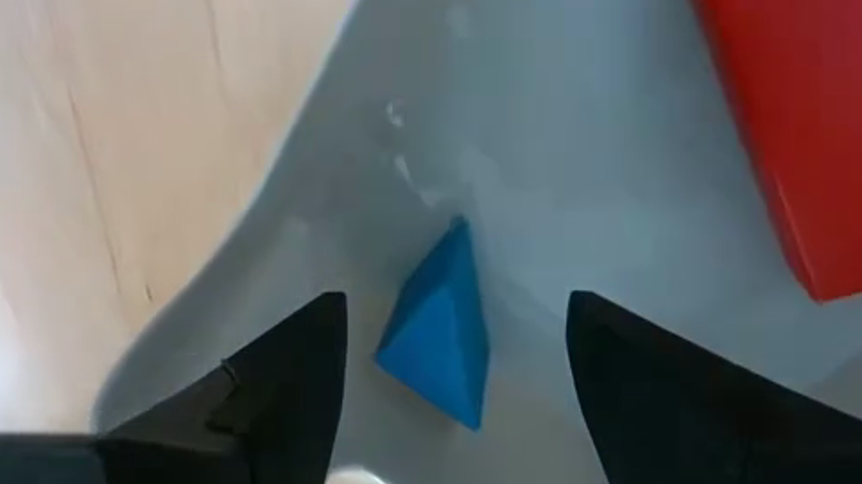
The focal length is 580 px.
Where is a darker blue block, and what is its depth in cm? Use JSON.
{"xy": [439, 325], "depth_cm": 14.3}
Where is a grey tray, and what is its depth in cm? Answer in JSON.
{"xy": [572, 92], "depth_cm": 13.9}
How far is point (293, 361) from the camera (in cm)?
7.6
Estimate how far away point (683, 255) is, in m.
0.149
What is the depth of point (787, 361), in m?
0.153
